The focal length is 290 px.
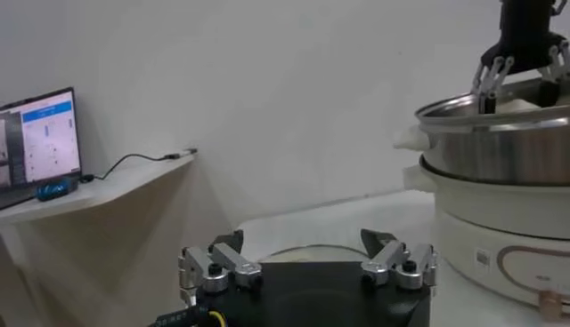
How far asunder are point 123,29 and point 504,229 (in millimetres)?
867

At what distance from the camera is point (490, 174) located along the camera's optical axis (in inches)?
11.83

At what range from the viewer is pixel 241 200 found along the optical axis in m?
0.80

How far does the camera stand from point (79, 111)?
0.80 metres

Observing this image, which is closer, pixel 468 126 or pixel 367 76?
pixel 468 126

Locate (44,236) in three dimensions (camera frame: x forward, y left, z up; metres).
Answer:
(0.916, 0.759, -0.216)

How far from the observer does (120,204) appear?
2.792ft

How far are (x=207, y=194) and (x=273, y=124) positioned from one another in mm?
267

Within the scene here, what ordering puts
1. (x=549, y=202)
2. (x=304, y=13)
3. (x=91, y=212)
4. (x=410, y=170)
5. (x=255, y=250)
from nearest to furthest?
(x=549, y=202), (x=410, y=170), (x=255, y=250), (x=304, y=13), (x=91, y=212)

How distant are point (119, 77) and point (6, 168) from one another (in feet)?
1.33

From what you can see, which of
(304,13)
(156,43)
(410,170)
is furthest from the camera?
(156,43)

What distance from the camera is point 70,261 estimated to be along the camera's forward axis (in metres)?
0.93

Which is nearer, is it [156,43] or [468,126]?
[468,126]

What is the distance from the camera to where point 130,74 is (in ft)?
2.47

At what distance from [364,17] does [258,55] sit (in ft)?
0.84

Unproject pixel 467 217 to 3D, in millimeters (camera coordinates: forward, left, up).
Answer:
(343, -214, -57)

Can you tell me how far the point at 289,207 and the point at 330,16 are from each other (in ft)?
1.56

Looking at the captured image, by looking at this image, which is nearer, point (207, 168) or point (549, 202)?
point (549, 202)

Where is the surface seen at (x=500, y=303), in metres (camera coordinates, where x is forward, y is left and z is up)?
(0.326, -0.242, -0.152)

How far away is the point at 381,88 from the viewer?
2.244ft

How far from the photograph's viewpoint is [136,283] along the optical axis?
36.00 inches

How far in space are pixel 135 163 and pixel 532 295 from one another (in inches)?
31.64

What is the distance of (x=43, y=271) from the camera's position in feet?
3.12
